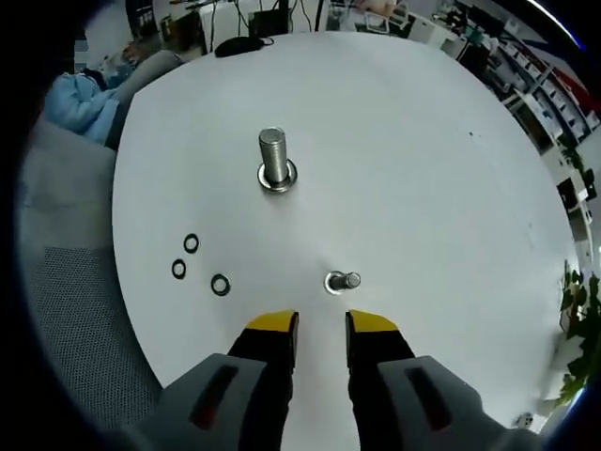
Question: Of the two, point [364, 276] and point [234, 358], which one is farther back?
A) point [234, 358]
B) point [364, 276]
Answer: B

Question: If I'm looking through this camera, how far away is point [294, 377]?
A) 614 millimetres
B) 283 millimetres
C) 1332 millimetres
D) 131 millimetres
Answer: D

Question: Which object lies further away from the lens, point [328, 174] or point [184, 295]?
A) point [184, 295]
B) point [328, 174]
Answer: B

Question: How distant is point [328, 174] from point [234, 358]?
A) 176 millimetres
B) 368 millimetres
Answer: A

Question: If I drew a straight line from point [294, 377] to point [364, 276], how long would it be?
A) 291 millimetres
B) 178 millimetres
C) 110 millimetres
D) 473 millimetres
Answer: C

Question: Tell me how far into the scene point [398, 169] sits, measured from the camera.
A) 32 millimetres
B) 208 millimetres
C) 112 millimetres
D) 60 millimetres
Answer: B

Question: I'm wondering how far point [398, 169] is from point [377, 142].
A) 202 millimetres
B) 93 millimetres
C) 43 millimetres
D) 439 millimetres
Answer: C

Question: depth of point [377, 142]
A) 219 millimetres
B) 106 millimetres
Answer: A

